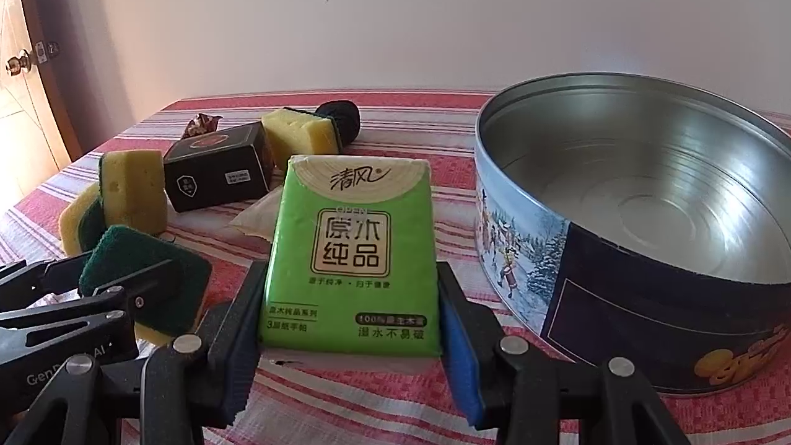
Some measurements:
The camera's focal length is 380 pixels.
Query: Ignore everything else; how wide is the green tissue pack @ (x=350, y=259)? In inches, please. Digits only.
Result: 1.8
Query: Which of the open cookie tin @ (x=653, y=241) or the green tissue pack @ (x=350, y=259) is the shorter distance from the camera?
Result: green tissue pack
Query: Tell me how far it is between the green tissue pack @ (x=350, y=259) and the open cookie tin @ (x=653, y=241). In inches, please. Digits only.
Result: 8.4
